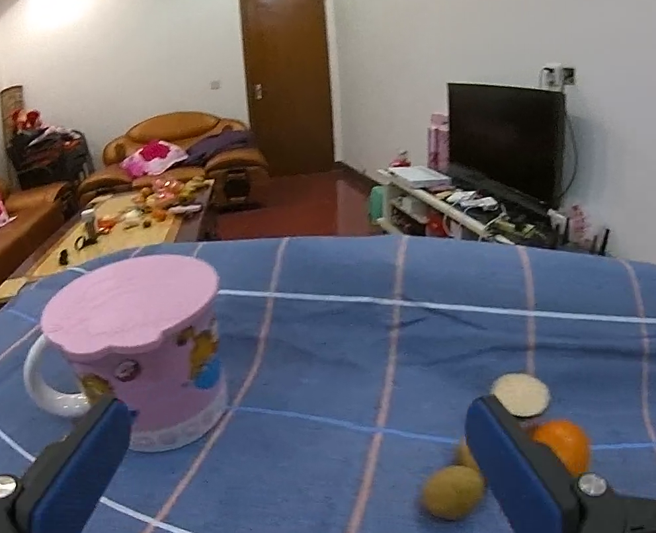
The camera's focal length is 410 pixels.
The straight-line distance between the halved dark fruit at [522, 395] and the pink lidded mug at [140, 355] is 19.3 centimetres.
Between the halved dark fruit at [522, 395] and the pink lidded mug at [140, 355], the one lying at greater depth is the halved dark fruit.
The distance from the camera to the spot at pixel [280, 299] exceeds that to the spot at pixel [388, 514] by 12.6 centimetres.
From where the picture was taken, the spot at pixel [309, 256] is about 29.6 centimetres away.
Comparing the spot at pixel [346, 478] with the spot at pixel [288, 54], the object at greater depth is the spot at pixel [288, 54].
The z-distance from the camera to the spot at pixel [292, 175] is 429.4 centimetres.
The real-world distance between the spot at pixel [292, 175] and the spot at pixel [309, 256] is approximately 413.0 centimetres.
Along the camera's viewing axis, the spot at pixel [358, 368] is 25.0 centimetres out.
